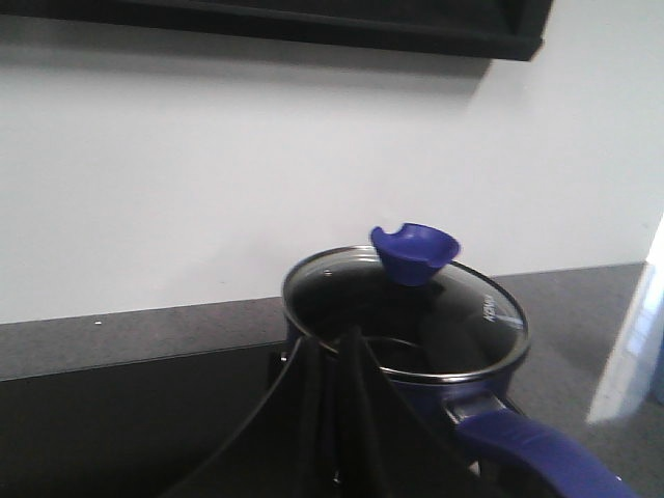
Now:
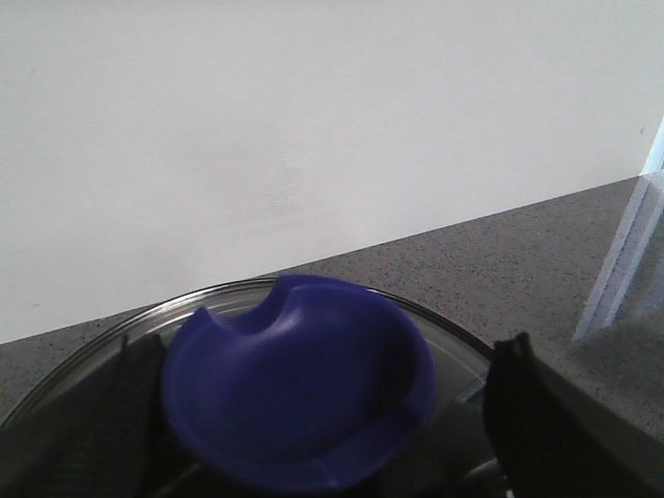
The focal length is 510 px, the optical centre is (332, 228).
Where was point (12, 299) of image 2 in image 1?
[214, 276]
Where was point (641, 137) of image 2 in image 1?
[645, 230]
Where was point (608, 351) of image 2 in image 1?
[592, 359]
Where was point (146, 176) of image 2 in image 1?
[300, 212]
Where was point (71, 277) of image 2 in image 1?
[246, 268]
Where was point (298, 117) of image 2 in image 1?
[392, 187]
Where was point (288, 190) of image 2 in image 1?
hidden
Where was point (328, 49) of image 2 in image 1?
[415, 148]
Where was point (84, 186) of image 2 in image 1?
[267, 213]
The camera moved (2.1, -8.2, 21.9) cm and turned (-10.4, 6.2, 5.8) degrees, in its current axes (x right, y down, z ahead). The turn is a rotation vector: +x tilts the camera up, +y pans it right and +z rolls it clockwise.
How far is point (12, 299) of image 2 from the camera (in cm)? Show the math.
Same point in image 1: (214, 276)
Lens distortion: small
With the camera's turn undone = (214, 276) rotated by (10.4, -6.2, -5.8) degrees = (155, 198)
Shift in x = 155 - 12 = 143 px
Pixels from centre = 155 - 332 = -177 px
Depth = (focal length * move right - pixels from centre * move ahead) / shift = (510 * 2.1 - (-177) * 21.9) / 143 = (1071 - (-3876.3)) / 143 = 4947.3 / 143 = 34.6 cm
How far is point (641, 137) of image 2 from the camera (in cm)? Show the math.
Same point in image 1: (645, 230)
Lens distortion: small
With the camera's turn undone = (645, 230) rotated by (10.4, -6.2, -5.8) degrees = (573, 111)
Shift in x = 573 - 641 = -68 px
Pixels from centre = 573 - 332 = 241 px
Depth = (focal length * move right - pixels from centre * move ahead) / shift = (510 * 2.1 - 241 * 21.9) / (-68) = (1071 - 5277.9) / (-68) = -4206.9 / (-68) = 61.9 cm
